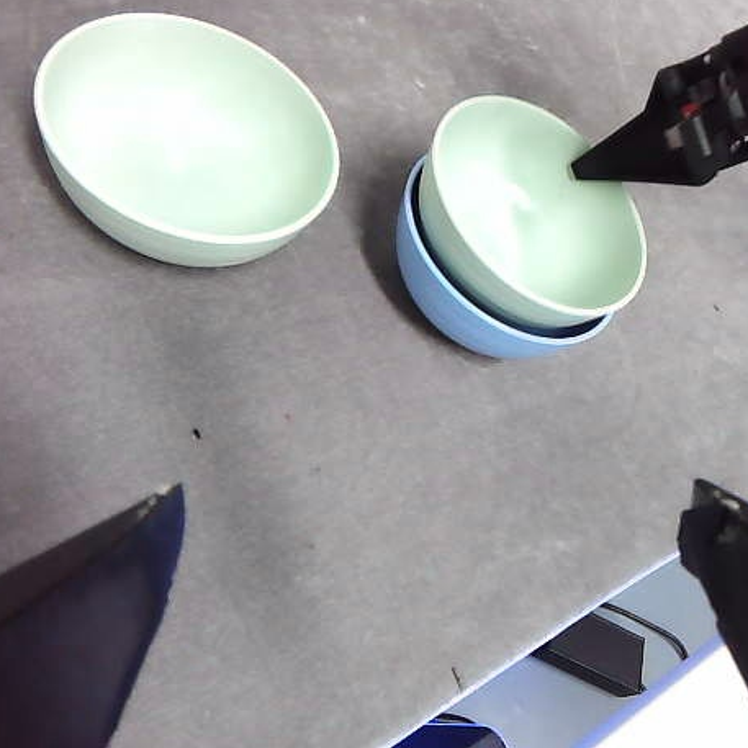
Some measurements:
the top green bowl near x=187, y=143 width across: 14 cm
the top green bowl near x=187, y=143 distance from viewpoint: 40 cm
